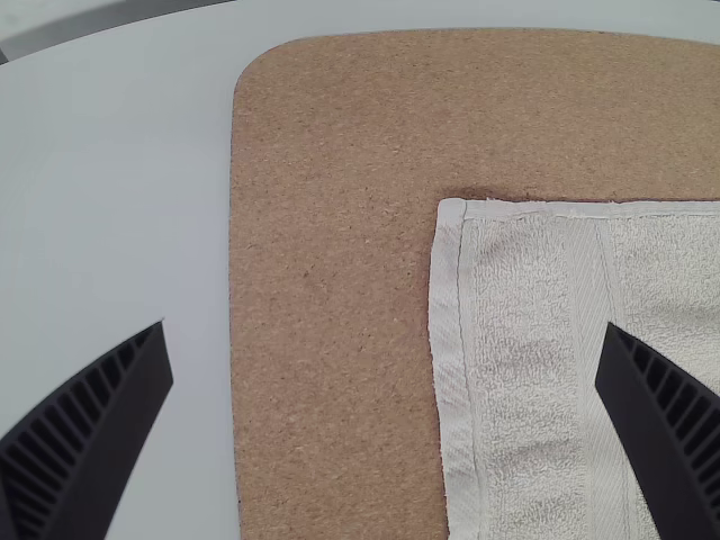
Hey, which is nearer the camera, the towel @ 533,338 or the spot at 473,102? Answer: The towel @ 533,338.
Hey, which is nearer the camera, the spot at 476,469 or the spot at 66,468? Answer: The spot at 66,468.
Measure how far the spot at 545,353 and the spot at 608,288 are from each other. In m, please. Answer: About 0.046 meters.
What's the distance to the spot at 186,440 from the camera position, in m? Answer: About 0.259 meters.
